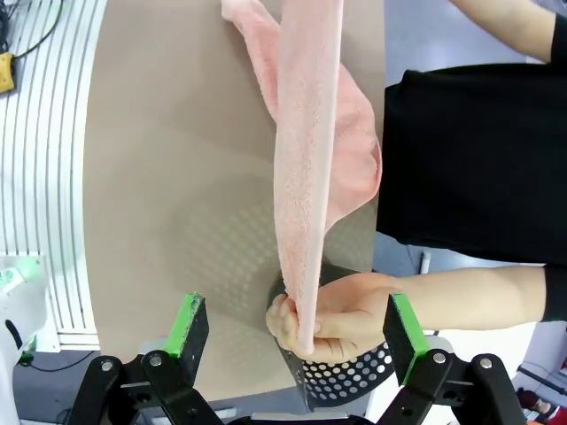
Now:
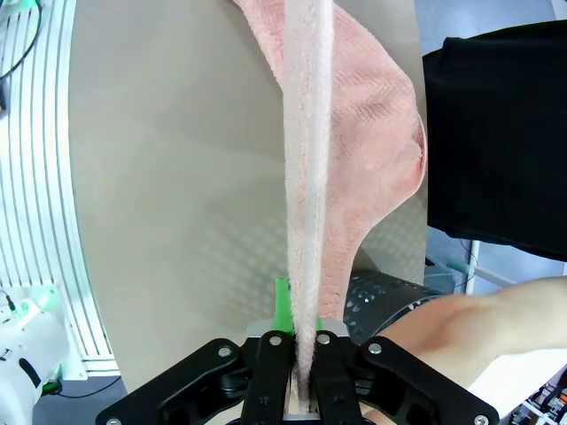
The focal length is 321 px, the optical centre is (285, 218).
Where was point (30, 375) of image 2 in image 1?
[14, 336]
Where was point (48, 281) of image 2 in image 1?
[34, 252]
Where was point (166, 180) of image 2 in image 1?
[163, 169]
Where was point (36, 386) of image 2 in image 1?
[18, 348]
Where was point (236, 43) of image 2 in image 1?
[234, 63]
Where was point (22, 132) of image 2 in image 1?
[29, 112]
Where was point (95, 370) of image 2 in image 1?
[68, 343]
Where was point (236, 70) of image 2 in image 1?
[231, 85]
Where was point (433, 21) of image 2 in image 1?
[405, 55]
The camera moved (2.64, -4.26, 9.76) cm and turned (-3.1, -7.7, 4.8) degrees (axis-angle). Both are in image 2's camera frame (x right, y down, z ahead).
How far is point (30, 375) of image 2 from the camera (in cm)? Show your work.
In image 1: (14, 336)
Lens distortion: too large to triangulate
Depth by eye ≈ 37.7 cm
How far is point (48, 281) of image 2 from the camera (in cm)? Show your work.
In image 1: (34, 252)
Lens distortion: too large to triangulate
Depth by eye ≈ 53.3 cm
